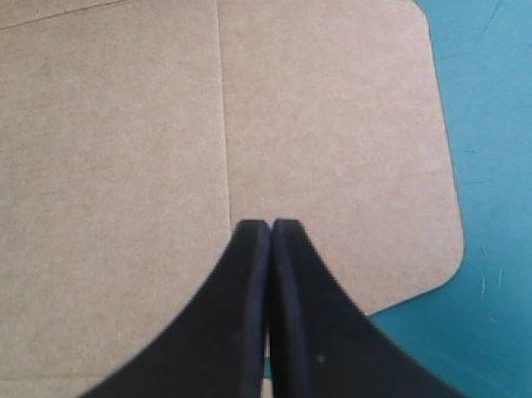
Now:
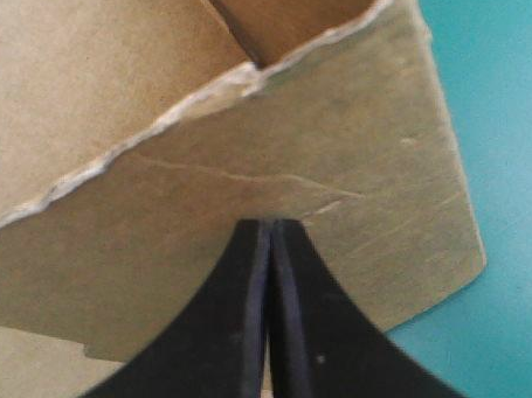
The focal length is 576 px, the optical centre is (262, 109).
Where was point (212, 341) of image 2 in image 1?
on the gripper
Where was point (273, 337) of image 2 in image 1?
on the gripper
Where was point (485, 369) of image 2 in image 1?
out of view
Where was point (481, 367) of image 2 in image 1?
out of view
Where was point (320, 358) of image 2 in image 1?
on the gripper
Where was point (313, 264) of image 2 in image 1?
on the gripper
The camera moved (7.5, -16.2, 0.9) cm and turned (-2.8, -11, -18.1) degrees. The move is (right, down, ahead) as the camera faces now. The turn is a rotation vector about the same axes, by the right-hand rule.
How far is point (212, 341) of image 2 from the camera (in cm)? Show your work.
Same point in image 1: it moves with the camera, so can't triangulate
Depth ≈ 7.5 cm
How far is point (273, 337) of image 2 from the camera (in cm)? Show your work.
Same point in image 1: it moves with the camera, so can't triangulate
Depth ≈ 10.2 cm
